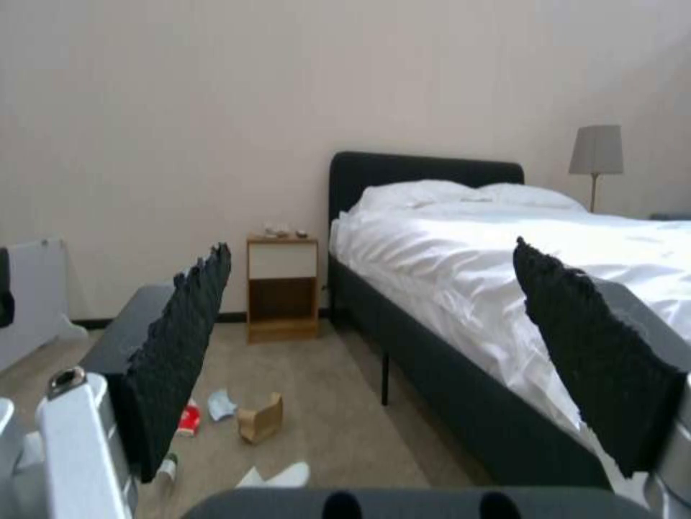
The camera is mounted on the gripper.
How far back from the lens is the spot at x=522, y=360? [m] Depth: 0.636 m.
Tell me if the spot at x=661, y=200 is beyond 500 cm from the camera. no
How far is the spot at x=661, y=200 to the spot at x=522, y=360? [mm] Just about 3453 mm.
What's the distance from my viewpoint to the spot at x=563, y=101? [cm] Its depth is about 266.0 cm.
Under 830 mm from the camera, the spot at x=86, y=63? no
